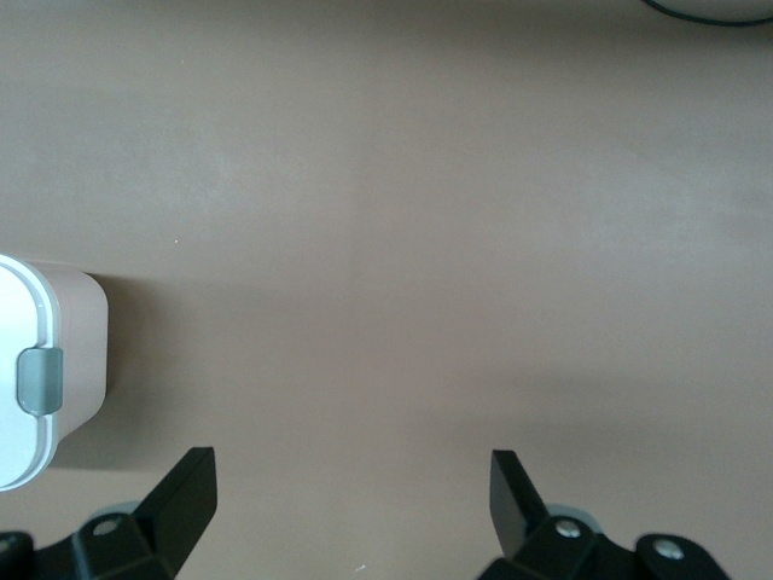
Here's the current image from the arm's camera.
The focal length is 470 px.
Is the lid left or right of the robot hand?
Left
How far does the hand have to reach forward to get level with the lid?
~11.0 inches
